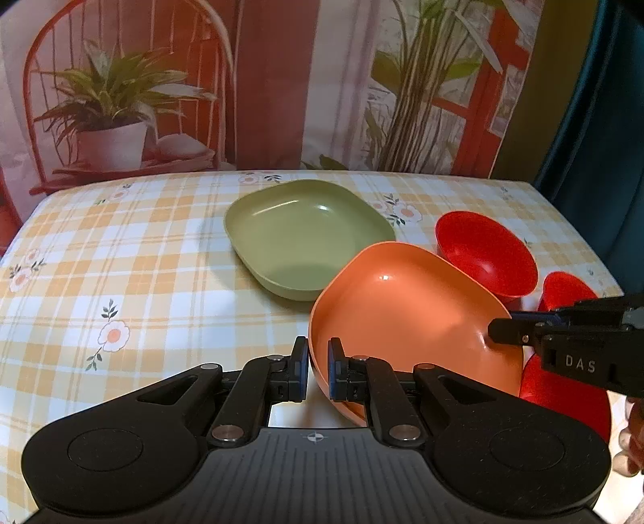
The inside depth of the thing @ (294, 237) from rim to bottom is 26mm.
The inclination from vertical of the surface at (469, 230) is 29°.
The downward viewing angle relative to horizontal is 45°.
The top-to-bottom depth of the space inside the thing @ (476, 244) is 43mm.
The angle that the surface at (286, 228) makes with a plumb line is 80°.
